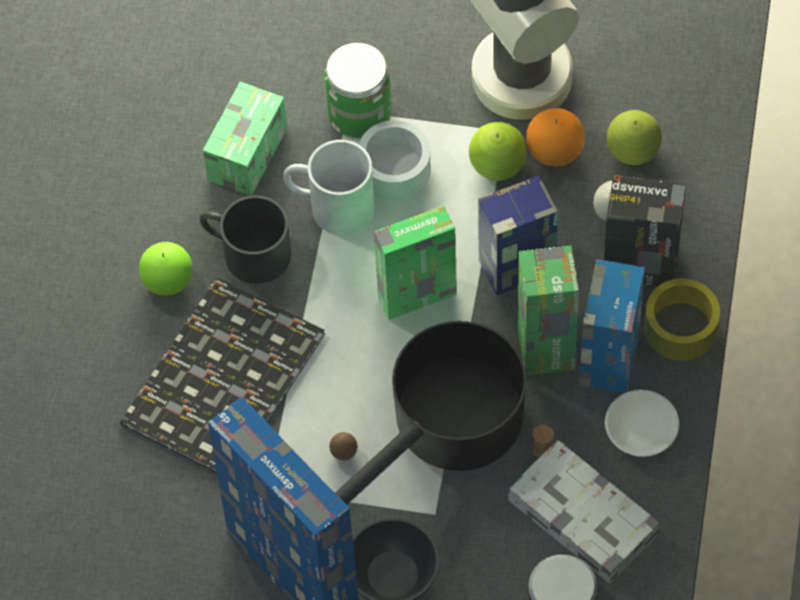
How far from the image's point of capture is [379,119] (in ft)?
13.74

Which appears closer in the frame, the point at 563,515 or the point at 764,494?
the point at 563,515

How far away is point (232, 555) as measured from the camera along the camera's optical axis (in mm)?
3924

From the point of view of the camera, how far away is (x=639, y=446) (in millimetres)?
3978

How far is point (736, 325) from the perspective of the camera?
4.86 metres

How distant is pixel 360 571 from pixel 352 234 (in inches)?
19.52

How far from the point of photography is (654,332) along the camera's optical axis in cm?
401.3

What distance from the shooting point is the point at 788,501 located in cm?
471.6

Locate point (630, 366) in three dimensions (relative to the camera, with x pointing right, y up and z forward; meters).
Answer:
(0.296, -0.085, 3.991)

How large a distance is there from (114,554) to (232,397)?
0.851 feet

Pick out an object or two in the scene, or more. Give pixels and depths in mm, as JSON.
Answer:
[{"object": "mug", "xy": [338, 186], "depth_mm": 4178}, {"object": "jar", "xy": [357, 89], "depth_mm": 4122}]

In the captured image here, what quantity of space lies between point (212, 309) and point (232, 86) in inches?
14.00

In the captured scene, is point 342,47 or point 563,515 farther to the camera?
point 342,47

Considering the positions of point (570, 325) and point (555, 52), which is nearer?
point (570, 325)

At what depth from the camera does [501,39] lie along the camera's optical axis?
4.08m

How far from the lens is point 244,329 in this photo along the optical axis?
160.14 inches

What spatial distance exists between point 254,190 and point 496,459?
0.52 m

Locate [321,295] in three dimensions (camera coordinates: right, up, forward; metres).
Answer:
(-0.104, 0.006, 4.102)
